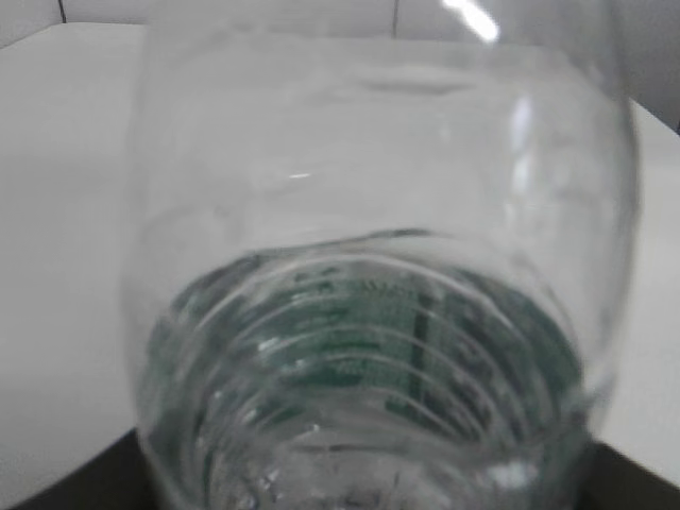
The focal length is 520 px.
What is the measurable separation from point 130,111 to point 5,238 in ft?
0.545

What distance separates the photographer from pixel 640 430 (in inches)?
7.17

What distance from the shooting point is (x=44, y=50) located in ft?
1.655

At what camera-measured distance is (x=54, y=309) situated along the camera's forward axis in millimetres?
219

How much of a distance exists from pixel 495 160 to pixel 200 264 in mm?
206

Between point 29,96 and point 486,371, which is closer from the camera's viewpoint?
point 486,371

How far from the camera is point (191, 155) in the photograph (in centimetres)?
33.5

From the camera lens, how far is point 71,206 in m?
0.284

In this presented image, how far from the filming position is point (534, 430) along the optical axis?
87 mm

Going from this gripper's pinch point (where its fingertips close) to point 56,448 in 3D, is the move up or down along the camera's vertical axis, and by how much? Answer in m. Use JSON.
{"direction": "down", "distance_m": 0.032}

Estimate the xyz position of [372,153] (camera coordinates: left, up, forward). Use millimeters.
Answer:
(-21, 56, 346)

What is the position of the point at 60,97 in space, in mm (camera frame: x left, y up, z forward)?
(218, 109, 410)

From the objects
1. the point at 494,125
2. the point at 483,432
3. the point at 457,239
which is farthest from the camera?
the point at 494,125

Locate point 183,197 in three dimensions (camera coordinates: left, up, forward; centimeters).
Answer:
(8.8, 2.3, 29.5)

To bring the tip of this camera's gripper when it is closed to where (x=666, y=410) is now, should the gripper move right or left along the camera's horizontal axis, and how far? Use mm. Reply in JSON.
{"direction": "right", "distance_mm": 115}

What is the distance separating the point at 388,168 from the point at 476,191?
56mm

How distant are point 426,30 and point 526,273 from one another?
40.3 cm

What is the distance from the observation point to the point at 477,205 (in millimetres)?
303

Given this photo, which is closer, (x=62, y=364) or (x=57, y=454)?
(x=57, y=454)

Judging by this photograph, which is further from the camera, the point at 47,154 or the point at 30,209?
the point at 47,154

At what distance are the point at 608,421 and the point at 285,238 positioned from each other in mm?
160

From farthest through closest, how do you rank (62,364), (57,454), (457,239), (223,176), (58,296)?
(223,176) > (457,239) > (58,296) > (62,364) > (57,454)

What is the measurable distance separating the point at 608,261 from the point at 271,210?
176 mm

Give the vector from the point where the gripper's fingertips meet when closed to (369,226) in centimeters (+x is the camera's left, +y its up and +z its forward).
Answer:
(-1.3, 4.1, 15.9)

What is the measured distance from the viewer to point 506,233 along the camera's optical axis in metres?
0.282

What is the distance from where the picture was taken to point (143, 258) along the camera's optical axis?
25.0 centimetres

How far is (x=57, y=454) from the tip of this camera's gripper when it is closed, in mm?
108
